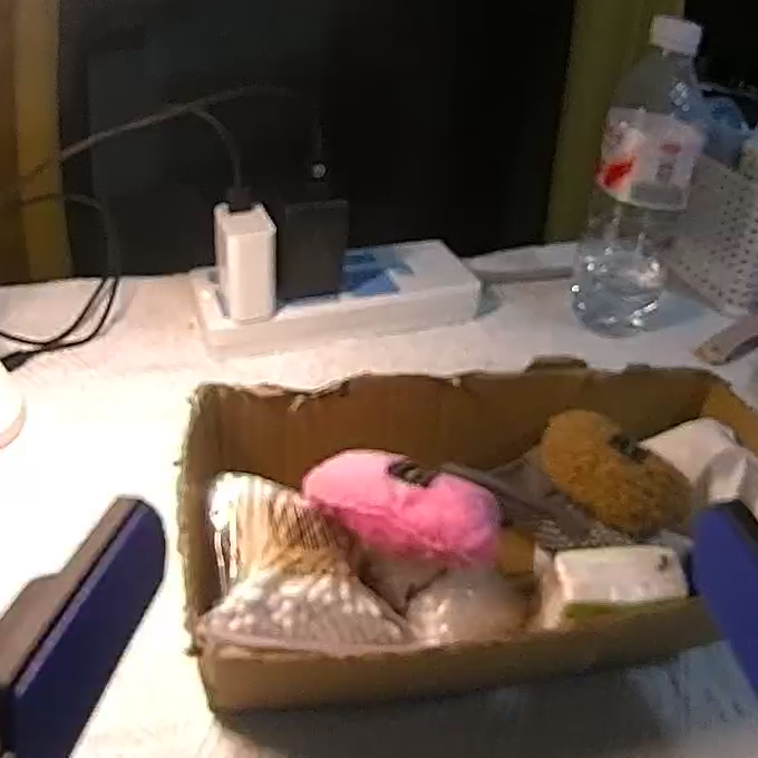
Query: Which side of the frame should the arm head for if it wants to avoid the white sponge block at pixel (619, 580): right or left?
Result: left
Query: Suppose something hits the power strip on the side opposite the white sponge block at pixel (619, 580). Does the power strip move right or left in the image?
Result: right
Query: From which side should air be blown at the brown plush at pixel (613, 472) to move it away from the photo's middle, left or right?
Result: left
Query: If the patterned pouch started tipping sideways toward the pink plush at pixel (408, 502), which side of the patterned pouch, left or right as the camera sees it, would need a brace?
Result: right
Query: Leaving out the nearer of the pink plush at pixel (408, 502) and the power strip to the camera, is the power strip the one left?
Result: yes
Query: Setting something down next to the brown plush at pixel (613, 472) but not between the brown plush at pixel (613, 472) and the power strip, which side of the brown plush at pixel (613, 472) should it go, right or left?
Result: right
